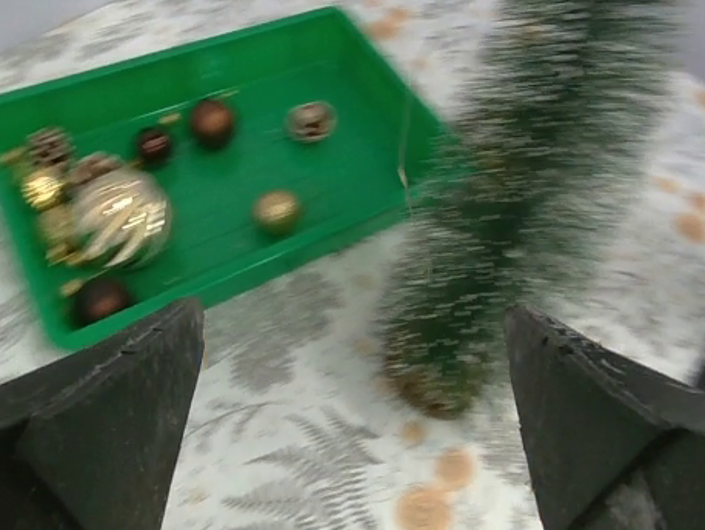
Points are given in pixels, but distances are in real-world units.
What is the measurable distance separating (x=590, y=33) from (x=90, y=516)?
26.4 cm

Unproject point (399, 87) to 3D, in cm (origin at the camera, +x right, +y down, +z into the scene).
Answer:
(4.5, -17.2, 57.2)

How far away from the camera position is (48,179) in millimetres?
492

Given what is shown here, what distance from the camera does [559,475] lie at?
0.362 feet

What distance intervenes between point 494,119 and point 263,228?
27.7 centimetres

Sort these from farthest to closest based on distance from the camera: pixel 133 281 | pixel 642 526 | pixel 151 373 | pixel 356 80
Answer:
pixel 356 80
pixel 133 281
pixel 151 373
pixel 642 526

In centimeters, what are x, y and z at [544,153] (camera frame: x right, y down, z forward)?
(9.0, -5.2, 27.7)

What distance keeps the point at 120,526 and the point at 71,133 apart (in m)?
0.522

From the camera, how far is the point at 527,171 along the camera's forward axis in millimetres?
282

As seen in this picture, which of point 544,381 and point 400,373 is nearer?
point 544,381

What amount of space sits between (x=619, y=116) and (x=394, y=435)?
0.929 ft

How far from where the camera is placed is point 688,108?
704mm

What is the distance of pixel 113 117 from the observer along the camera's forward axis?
559 millimetres

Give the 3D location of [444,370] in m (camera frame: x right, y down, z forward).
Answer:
(0.058, 0.067, 0.386)

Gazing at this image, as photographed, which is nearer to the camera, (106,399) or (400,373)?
(106,399)

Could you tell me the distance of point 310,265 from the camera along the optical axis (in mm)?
523

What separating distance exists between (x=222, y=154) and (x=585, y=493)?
517 mm

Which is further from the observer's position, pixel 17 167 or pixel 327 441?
pixel 17 167

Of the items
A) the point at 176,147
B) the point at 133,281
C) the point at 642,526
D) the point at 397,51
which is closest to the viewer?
the point at 642,526

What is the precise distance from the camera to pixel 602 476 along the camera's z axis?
9.1 centimetres

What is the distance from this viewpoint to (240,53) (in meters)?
0.584

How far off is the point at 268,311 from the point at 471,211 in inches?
9.42

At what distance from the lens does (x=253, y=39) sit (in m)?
0.580
